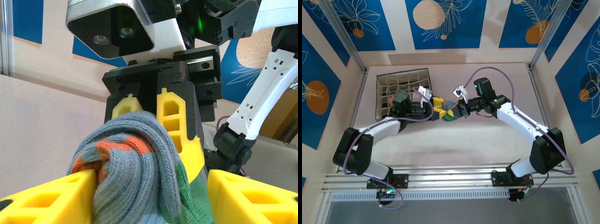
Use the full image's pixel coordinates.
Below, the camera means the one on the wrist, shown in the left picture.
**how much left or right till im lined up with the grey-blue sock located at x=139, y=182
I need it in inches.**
Left by 0.2 in.

